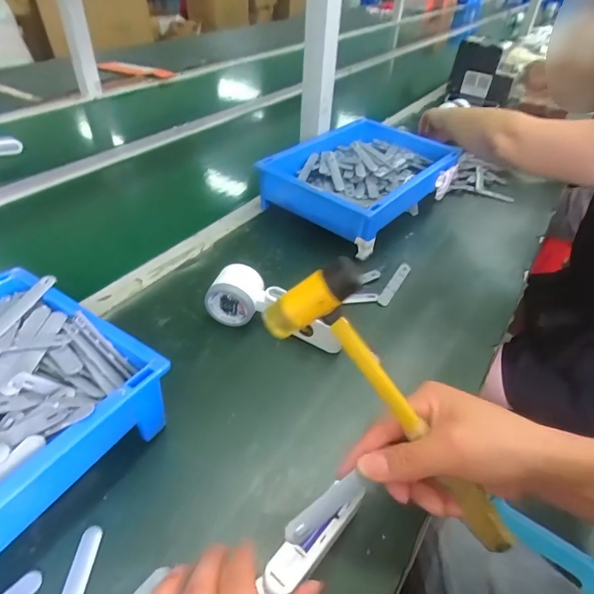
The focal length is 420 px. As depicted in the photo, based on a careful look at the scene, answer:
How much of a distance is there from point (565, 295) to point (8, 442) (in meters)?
0.720

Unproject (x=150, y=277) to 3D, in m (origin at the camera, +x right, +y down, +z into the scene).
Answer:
(-0.194, -0.026, 0.559)

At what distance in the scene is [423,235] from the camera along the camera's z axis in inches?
27.11

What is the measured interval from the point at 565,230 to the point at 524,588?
105.0 centimetres

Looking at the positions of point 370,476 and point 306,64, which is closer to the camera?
point 370,476

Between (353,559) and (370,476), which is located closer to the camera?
(370,476)

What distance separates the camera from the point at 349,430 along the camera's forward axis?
423mm

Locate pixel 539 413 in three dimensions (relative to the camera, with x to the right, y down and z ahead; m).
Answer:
(0.402, 0.194, 0.699)

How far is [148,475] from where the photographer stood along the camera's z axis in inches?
14.70

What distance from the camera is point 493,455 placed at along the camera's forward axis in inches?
10.75

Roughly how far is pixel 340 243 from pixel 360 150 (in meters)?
0.201

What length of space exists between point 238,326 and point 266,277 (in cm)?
10.8

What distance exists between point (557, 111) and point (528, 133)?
780mm

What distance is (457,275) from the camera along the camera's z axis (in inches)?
24.43

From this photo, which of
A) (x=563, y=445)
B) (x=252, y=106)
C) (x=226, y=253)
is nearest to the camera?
(x=563, y=445)

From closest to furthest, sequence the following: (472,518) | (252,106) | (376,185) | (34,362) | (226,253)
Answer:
(472,518) → (34,362) → (226,253) → (376,185) → (252,106)

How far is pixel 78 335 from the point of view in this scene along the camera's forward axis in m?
0.373

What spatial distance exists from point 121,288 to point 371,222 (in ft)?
1.109

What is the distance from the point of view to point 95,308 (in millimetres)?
513

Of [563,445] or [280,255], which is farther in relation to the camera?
[280,255]

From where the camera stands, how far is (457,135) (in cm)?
98.2

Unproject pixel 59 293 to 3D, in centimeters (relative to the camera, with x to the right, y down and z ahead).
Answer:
(-22.4, -0.3, 39.8)

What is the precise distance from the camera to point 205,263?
57.7 centimetres
